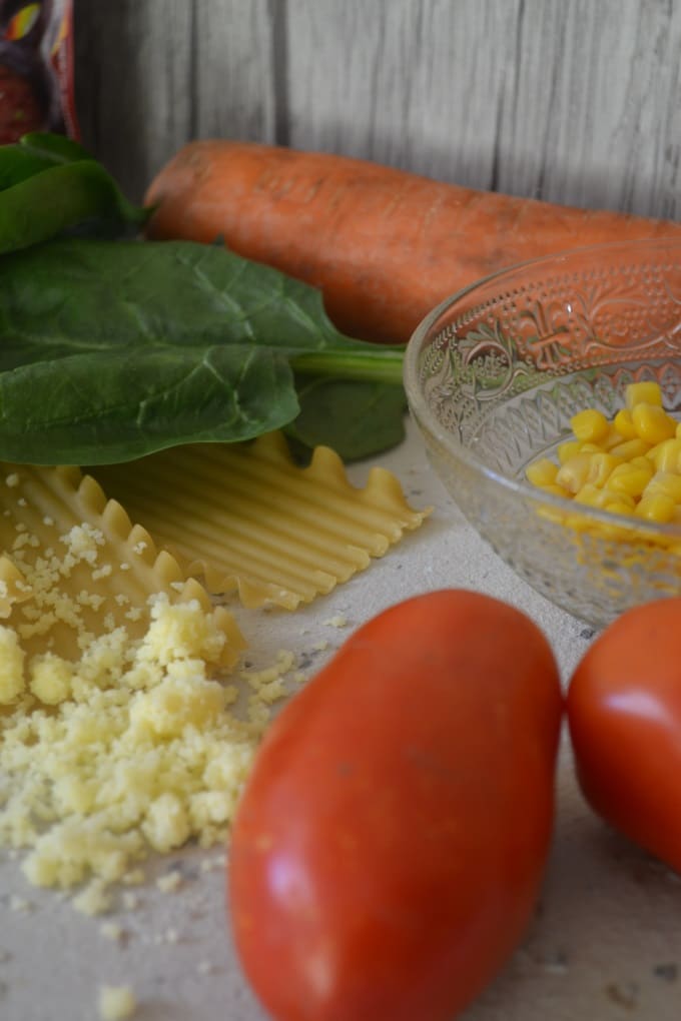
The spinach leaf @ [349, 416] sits 40.4 cm from the camera.
